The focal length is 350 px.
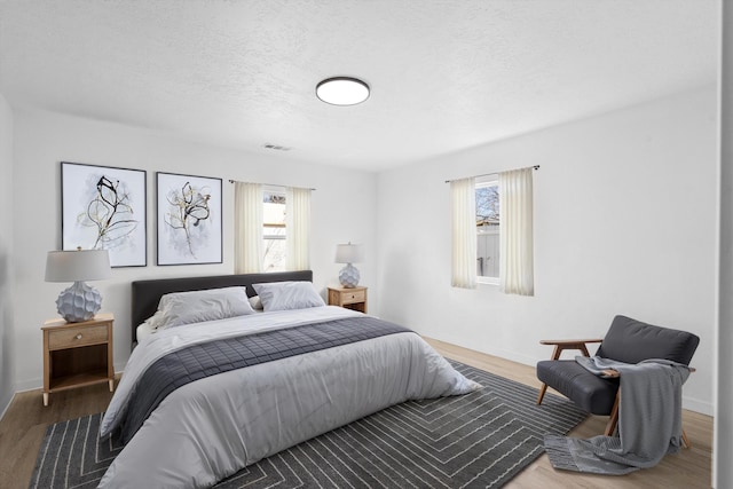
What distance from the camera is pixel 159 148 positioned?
3912 mm

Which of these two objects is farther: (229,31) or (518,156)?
(518,156)

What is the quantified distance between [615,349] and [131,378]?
3679 mm

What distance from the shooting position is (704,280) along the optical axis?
2814 millimetres

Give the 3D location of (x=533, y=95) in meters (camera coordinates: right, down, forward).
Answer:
(1.36, -1.22, 2.90)

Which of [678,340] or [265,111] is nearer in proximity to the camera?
[678,340]

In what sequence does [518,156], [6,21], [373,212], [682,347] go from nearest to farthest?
[6,21]
[682,347]
[518,156]
[373,212]

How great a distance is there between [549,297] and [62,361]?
4848 mm

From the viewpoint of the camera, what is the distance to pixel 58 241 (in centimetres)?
338

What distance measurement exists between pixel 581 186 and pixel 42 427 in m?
5.00

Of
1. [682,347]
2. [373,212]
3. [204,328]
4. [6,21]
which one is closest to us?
[6,21]

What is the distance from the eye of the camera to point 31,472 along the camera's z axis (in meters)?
2.11

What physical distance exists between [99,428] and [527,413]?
3249 millimetres

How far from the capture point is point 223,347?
258 cm

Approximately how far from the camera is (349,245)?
16.7 feet

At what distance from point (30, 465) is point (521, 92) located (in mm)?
4243

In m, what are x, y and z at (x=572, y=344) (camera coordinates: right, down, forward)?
(1.73, 0.84, 2.99)

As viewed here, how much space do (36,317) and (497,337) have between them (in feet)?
15.7

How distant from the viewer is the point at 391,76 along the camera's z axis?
8.43 feet

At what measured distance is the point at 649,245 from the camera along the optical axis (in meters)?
3.10

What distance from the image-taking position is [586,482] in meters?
2.06

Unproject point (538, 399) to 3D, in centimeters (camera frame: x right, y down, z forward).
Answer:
(145, 130, 297)

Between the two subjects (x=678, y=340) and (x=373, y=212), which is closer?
(x=678, y=340)
